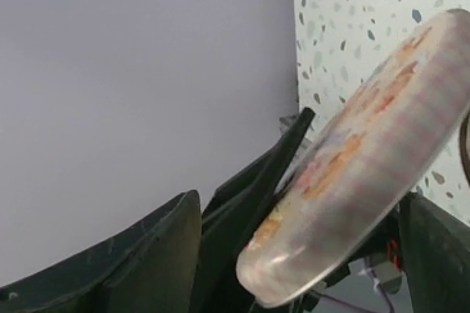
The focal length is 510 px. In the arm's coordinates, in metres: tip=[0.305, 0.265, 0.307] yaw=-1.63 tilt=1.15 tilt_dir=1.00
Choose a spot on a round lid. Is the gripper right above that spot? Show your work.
Round lid: pixel (380, 143)
Spot straight below the gripper: (305, 200)
Offset right in the image ≈ 0.013 m
Offset up in the image ≈ 0.021 m
Image right, in the arm's axes = (cos(yaw), sin(yaw)) = (cos(-1.63), sin(-1.63)) = (-0.059, -0.998)
Image up, in the arm's axes = (-sin(yaw), cos(yaw)) = (0.998, -0.059)
Move = offset right · image right + offset up · image up = 0.013 · (-0.059, -0.998) + 0.021 · (0.998, -0.059) = (0.020, -0.014) m
New position = tip + move = (0.305, 0.265) + (0.020, -0.014) = (0.325, 0.251) m
Distance to move = √(0.020² + (-0.014)²) = 0.024 m
Lined up (within 0.02 m)? 0.024 ≥ 0.02, so no
